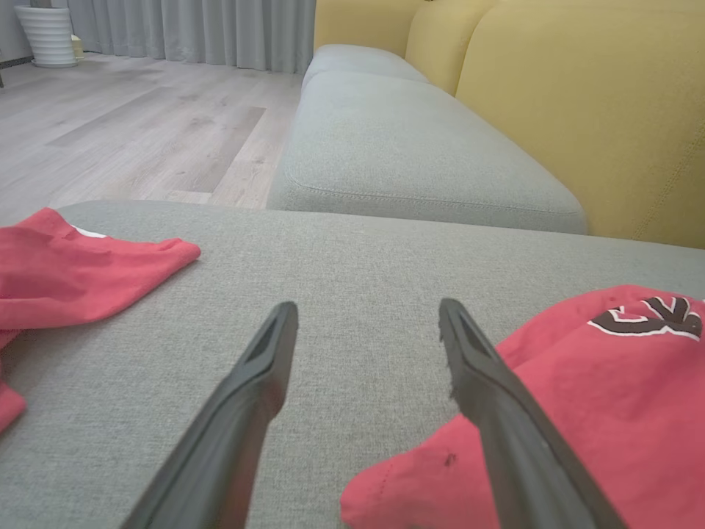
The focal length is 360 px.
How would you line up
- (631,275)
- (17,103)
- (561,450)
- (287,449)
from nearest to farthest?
(561,450), (287,449), (631,275), (17,103)

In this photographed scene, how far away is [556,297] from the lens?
0.982 feet

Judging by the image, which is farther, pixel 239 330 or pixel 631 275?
pixel 631 275

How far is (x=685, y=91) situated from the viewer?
19.95 inches

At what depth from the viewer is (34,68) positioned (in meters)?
2.519

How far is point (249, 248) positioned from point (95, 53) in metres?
4.090

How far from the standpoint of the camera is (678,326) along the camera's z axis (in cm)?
20.4

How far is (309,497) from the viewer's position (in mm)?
162

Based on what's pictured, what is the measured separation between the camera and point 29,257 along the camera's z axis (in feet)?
0.716

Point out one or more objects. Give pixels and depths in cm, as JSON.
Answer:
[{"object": "yellow upholstered backrest", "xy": [667, 111], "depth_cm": 53.1}, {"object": "pale wooden floor", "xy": [80, 133], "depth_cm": 156.3}]

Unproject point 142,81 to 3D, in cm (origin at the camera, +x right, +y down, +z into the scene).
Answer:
(-144.0, -126.1, 251.6)

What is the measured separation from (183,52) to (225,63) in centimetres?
35.7

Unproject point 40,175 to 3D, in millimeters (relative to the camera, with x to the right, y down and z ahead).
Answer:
(-1045, -300, 1211)

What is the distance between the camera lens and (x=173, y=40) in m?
3.224

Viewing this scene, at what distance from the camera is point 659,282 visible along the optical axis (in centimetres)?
34.4

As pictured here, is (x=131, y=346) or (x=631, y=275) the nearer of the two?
(x=131, y=346)

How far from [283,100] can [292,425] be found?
8.636 ft
